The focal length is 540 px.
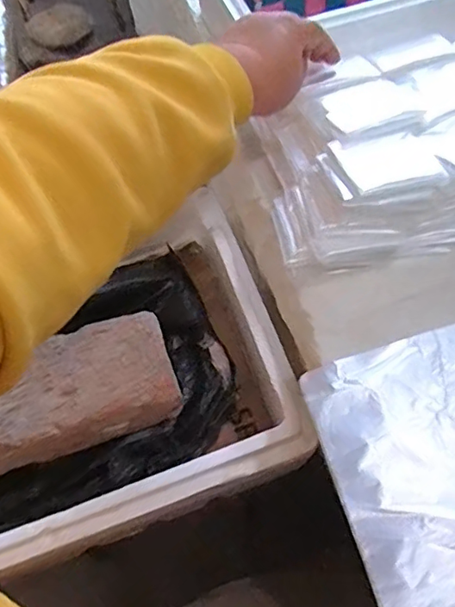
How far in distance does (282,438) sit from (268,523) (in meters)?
0.508

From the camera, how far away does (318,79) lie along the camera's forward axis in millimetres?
483

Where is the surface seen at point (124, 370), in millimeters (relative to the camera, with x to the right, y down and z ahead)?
(-98, 64, 514)

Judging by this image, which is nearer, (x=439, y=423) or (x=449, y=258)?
(x=439, y=423)

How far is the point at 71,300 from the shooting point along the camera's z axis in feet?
0.940

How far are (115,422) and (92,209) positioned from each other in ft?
0.878

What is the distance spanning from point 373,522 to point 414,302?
0.587 feet

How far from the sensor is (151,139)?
321 mm

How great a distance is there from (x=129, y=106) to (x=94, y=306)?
12.08 inches

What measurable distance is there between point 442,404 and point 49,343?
36.5 cm

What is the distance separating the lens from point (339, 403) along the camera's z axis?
0.412m

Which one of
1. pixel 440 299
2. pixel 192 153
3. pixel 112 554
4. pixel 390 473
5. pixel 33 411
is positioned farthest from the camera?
pixel 112 554

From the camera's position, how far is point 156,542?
925mm

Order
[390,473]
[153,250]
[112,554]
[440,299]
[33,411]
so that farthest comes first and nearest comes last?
[112,554]
[153,250]
[33,411]
[440,299]
[390,473]

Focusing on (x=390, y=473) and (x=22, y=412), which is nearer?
(x=390, y=473)

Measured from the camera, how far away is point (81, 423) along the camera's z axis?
48.8cm

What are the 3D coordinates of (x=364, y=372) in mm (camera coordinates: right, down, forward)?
(109, 55, 424)

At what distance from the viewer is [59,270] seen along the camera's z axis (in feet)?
0.890

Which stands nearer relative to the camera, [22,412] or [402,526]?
[402,526]

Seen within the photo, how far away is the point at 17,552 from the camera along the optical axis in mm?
453

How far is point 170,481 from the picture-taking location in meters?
0.463

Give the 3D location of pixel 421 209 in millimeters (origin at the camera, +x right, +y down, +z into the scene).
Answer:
(165, -80, 448)

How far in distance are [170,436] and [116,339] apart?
109mm
